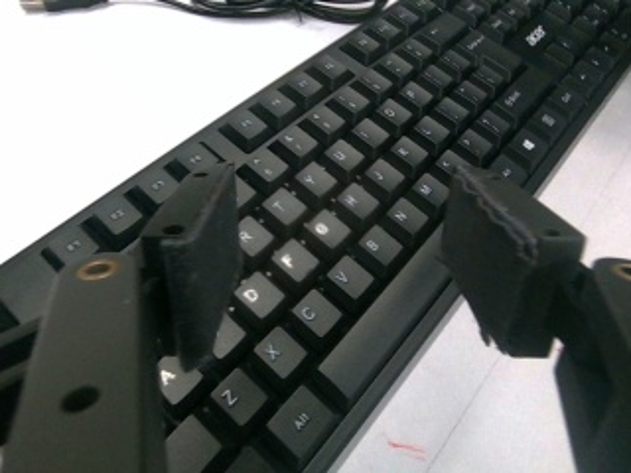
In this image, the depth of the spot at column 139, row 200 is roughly 167 millimeters.
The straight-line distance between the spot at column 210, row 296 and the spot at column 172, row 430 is 66 millimeters.
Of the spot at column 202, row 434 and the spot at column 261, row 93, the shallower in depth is the spot at column 202, row 434.
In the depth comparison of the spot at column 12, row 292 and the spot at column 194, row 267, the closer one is the spot at column 194, row 267.
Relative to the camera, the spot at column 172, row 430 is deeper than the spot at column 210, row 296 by 41 millimeters.
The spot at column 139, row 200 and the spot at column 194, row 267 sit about 101 millimeters from each other.
